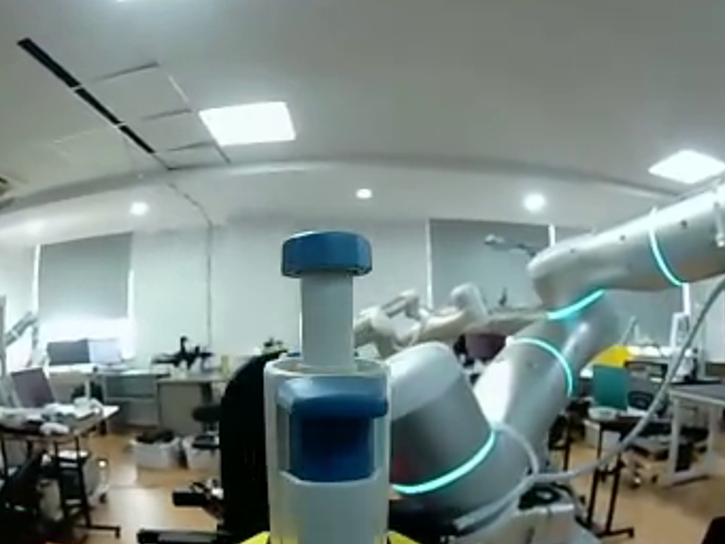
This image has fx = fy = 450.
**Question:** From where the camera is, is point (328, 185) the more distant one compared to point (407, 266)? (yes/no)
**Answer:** No.

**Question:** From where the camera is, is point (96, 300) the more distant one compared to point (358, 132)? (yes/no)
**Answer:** Yes.

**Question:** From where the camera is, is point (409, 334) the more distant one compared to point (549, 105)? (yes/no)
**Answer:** No.

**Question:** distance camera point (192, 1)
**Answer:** ~170 cm.

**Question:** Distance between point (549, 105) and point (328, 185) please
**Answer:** ~222 cm.

